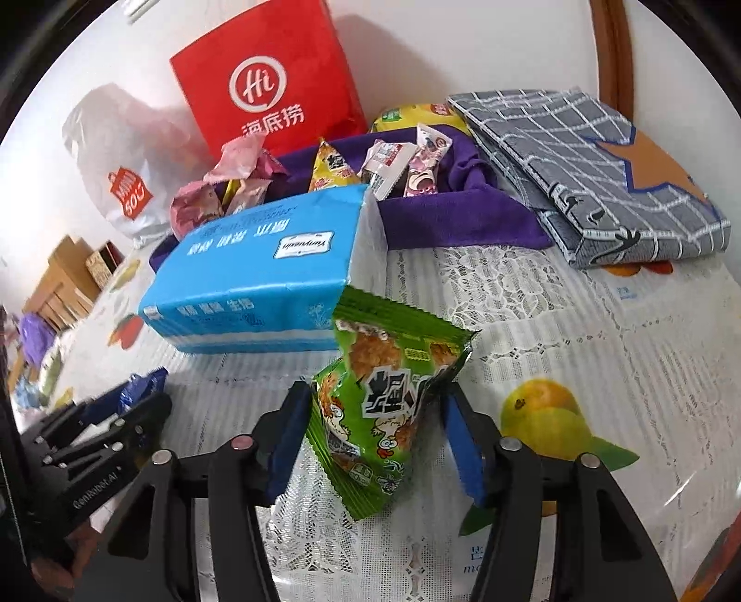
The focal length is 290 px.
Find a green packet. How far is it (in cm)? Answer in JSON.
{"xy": [399, 350], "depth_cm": 9.4}
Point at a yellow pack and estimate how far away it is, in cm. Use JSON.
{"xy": [436, 114], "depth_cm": 31.5}
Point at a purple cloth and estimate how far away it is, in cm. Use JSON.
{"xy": [469, 212], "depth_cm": 17.0}
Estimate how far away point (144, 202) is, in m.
0.324
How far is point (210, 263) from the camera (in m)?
0.137
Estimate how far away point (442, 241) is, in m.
0.188
